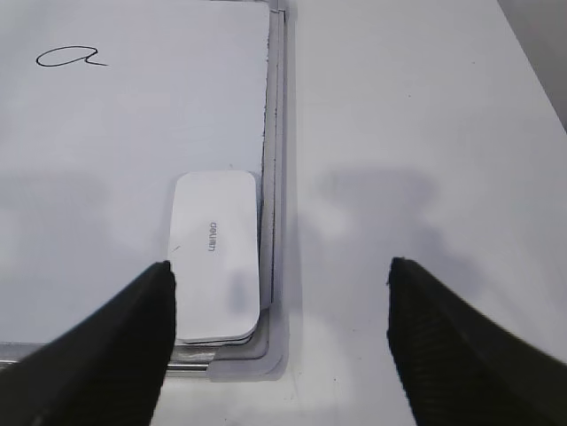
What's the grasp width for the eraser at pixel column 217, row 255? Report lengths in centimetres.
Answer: 6.0
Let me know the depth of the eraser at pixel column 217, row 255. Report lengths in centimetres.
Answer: 29.1
